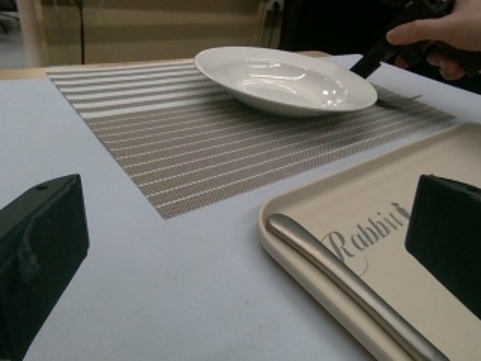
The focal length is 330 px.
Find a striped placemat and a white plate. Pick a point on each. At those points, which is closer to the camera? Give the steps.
Striped placemat: at (199, 149), depth ~ 28.2 cm
White plate: at (290, 84), depth ~ 43.6 cm
Depths: 28.2 < 43.6
Answer: striped placemat
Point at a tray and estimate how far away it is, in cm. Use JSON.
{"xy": [352, 206], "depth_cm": 23.8}
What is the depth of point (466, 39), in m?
0.35
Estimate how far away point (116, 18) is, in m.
1.44
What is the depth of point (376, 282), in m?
0.18
